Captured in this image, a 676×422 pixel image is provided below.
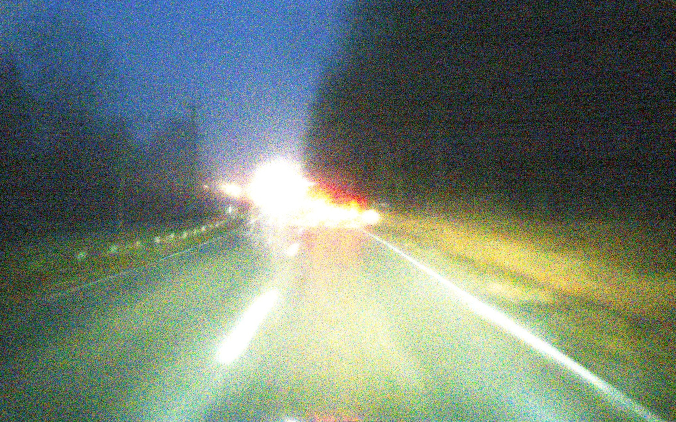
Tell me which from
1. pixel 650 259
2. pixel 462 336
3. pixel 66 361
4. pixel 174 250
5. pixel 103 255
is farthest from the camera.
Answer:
pixel 174 250

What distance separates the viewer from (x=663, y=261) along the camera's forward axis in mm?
9651

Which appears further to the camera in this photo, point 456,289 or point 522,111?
point 522,111

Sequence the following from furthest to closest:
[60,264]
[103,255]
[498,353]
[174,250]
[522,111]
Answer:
1. [522,111]
2. [174,250]
3. [103,255]
4. [60,264]
5. [498,353]

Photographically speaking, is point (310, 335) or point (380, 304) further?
point (380, 304)

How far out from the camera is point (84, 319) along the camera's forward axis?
7.63m

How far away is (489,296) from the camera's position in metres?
9.29

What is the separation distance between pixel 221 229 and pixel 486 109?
1359cm

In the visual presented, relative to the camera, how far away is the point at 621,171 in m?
14.5

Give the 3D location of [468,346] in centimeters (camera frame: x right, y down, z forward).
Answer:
(142, 151, 645)

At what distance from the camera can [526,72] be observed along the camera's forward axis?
58.0 ft

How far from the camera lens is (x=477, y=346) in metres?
6.46

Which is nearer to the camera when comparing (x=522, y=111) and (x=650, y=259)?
(x=650, y=259)

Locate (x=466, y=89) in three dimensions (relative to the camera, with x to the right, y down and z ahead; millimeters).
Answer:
(5712, -5238, 26348)

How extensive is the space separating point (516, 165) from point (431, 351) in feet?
62.1

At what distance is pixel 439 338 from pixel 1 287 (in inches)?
266

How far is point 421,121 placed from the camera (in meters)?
41.1

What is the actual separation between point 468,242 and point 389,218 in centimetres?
1903

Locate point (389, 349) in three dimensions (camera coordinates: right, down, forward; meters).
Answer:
(0.51, 1.49, 6.24)

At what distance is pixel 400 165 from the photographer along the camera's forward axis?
164 ft

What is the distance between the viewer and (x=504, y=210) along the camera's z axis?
2594 cm

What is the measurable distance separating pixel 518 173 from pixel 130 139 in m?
15.1

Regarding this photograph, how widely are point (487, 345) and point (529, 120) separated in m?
15.3
